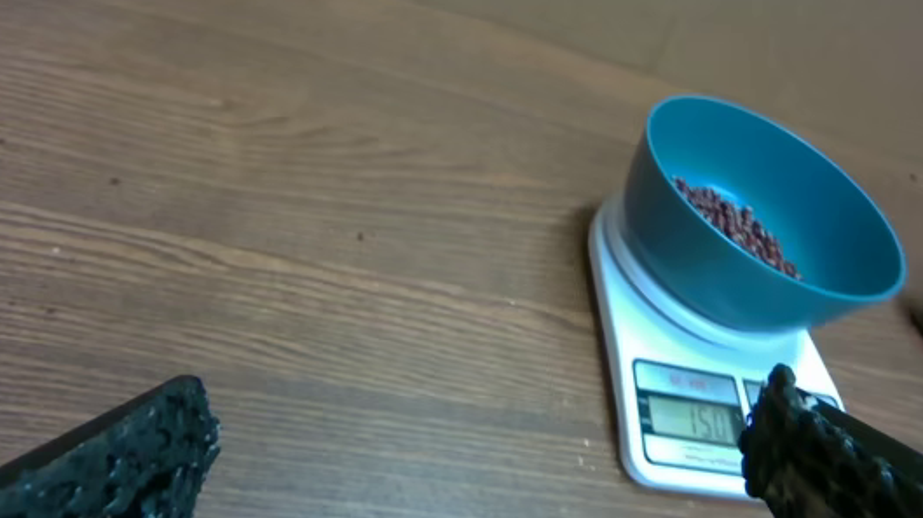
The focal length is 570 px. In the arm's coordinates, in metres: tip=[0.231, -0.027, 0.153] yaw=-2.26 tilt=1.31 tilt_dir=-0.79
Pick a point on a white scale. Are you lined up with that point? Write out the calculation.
White scale: at (690, 365)
Where the gripper would land if lowered straight down: below the image
Offset right in the image ~ 0.173 m
Offset up in the image ~ 0.131 m
Image right, in the arm's axes = (cos(yaw), sin(yaw)) = (cos(-2.26), sin(-2.26)) = (-0.636, -0.772)
Image up, in the arm's axes = (-sin(yaw), cos(yaw)) = (0.772, -0.636)
Move = offset right * image right + offset up * image up = 0.173 * (-0.636, -0.772) + 0.131 * (0.772, -0.636) = (-0.009, -0.217) m
New position = tip + move = (0.231, -0.027) + (-0.009, -0.217) = (0.222, -0.244) m
Distance to move = sqrt((-0.009)**2 + (-0.217)**2) = 0.217 m
Lined up (within 0.02 m)? 0.217 >= 0.02, so no
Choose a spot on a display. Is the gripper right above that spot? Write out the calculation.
Display: at (686, 417)
Where the gripper would land if lowered straight down: below the image
Offset right in the image ~ 0.165 m
Offset up in the image ~ 0.100 m
Image right, in the arm's axes = (cos(yaw), sin(yaw)) = (cos(-2.26), sin(-2.26)) = (-0.636, -0.772)
Image up, in the arm's axes = (-sin(yaw), cos(yaw)) = (0.772, -0.636)
Move = offset right * image right + offset up * image up = 0.165 * (-0.636, -0.772) + 0.100 * (0.772, -0.636) = (-0.028, -0.191) m
New position = tip + move = (0.231, -0.027) + (-0.028, -0.191) = (0.203, -0.218) m
Distance to move = sqrt((-0.028)**2 + (-0.191)**2) = 0.193 m
Lined up (within 0.02 m)? 0.193 >= 0.02, so no
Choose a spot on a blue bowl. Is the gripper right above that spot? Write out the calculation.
Blue bowl: at (712, 145)
Where the gripper would land if lowered straight down: below the image
Offset right in the image ~ 0.202 m
Offset up in the image ~ 0.287 m
Image right, in the arm's axes = (cos(yaw), sin(yaw)) = (cos(-2.26), sin(-2.26)) = (-0.636, -0.772)
Image up, in the arm's axes = (-sin(yaw), cos(yaw)) = (0.772, -0.636)
Move = offset right * image right + offset up * image up = 0.202 * (-0.636, -0.772) + 0.287 * (0.772, -0.636) = (0.093, -0.338) m
New position = tip + move = (0.231, -0.027) + (0.093, -0.338) = (0.324, -0.365) m
Distance to move = sqrt(0.093**2 + (-0.338)**2) = 0.351 m
Lined up (within 0.02 m)? 0.351 >= 0.02, so no
